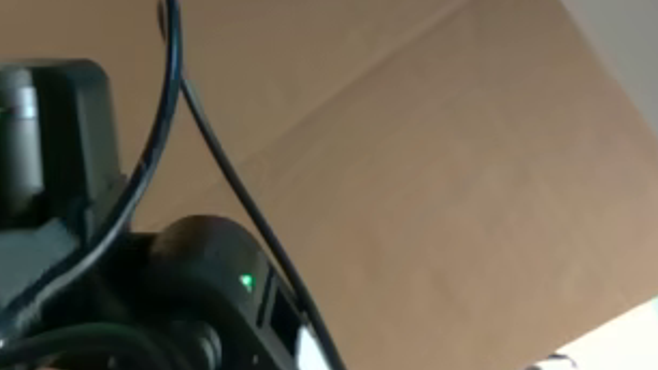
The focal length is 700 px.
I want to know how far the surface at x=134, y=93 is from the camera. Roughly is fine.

0.83 metres

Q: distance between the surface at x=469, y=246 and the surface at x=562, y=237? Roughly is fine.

0.09 metres

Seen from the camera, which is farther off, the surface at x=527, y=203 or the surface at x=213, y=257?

The surface at x=527, y=203

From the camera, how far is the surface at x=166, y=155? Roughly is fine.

0.84 metres

